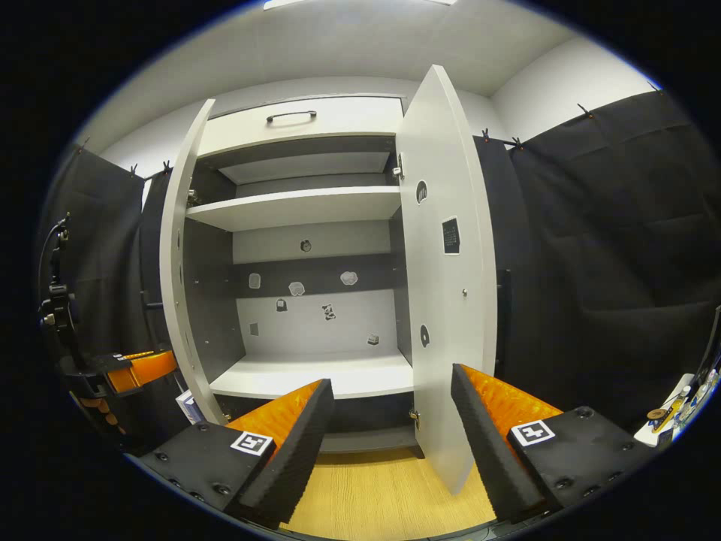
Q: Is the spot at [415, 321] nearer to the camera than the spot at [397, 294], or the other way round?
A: The spot at [415, 321]
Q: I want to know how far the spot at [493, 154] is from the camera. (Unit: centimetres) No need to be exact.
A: Approx. 97 cm
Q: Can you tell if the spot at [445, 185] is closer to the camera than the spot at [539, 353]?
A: Yes
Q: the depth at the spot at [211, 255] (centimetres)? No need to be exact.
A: Approx. 57 cm
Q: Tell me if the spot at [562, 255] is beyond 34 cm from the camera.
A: Yes
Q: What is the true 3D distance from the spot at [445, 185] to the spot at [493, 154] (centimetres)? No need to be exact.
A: Approx. 109 cm
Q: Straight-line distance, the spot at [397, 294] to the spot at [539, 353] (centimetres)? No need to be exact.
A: Approx. 94 cm
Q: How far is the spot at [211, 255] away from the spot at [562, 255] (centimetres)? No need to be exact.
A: Approx. 138 cm
